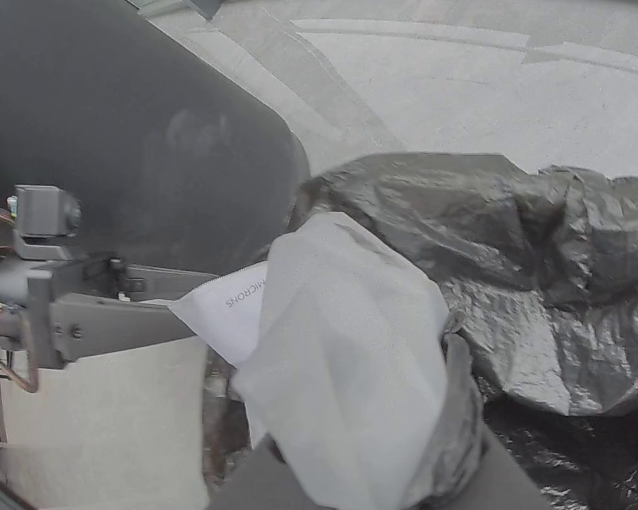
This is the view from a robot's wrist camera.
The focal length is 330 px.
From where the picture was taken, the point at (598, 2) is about 22.7 centimeters away.
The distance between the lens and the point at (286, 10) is 61.4 centimeters.
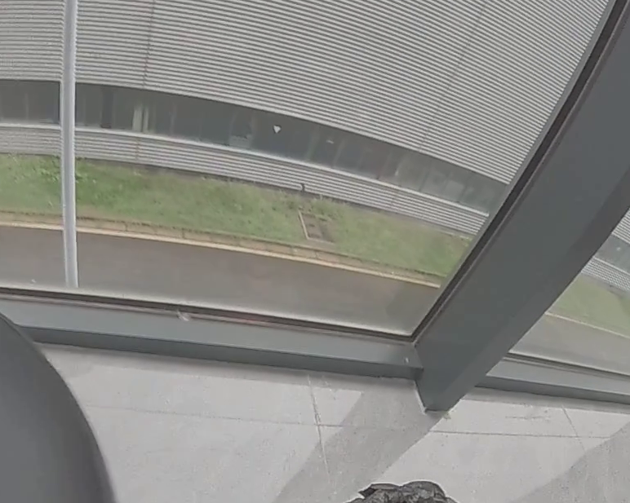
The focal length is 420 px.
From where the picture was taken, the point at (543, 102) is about 67.1 centimeters away.
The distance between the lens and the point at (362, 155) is 66.1 centimeters.
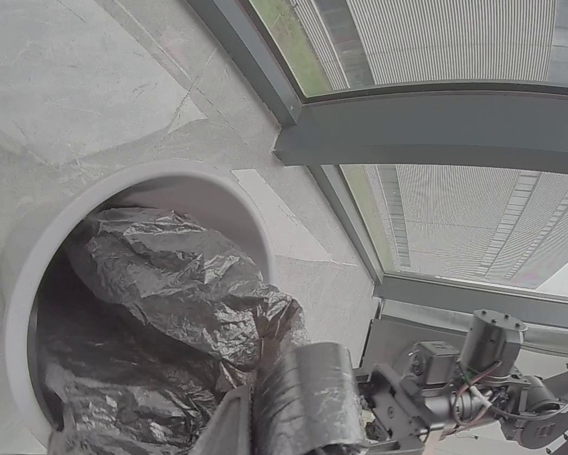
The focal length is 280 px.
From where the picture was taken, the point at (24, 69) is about 21.8 centimeters away.
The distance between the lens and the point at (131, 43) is 33.5 centimeters.
